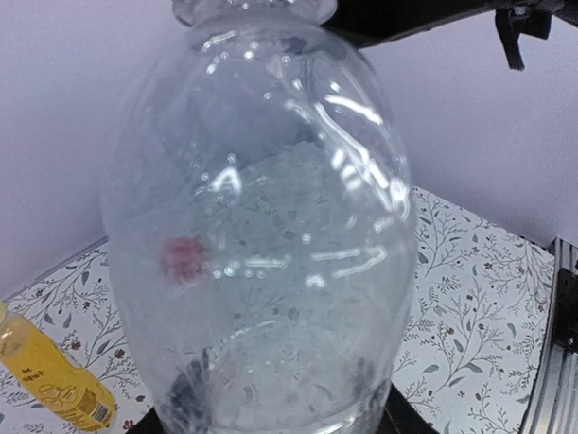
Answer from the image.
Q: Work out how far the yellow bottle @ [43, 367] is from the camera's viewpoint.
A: About 203 millimetres
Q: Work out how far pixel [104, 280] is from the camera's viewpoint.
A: About 463 millimetres
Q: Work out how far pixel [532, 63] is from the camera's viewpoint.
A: About 453 millimetres
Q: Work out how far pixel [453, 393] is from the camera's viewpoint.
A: About 333 millimetres
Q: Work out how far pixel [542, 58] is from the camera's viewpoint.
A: About 432 millimetres
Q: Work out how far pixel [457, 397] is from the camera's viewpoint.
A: About 329 millimetres
